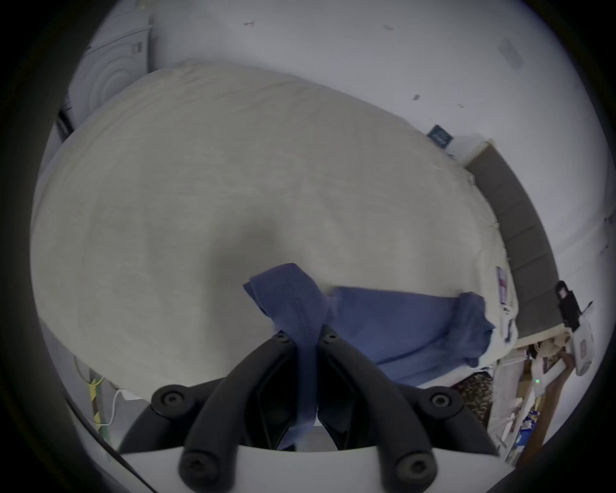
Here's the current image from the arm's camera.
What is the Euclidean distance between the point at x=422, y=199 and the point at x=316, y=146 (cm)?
~32 cm

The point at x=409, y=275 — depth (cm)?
Depth: 31 cm.

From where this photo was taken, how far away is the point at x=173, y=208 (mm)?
The depth is 220 mm.

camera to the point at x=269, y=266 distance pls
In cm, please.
It's roughly 24 cm from the lens.

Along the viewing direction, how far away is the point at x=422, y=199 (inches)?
I'd estimate 17 in.

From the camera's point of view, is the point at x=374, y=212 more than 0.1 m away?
Yes

